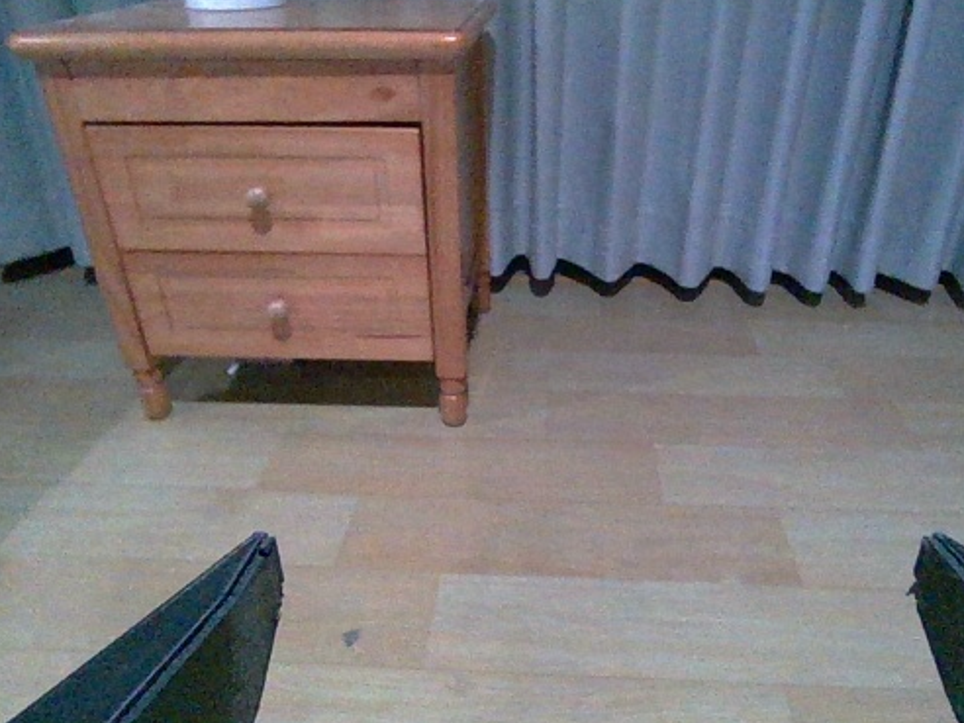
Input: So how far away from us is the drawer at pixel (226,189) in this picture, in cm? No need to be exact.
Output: 88 centimeters.
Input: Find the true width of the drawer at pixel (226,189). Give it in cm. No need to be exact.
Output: 14 centimeters.
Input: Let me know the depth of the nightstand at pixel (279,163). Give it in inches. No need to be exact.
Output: 34 inches.
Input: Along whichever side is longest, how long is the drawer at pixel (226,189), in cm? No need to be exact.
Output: 37 centimeters.
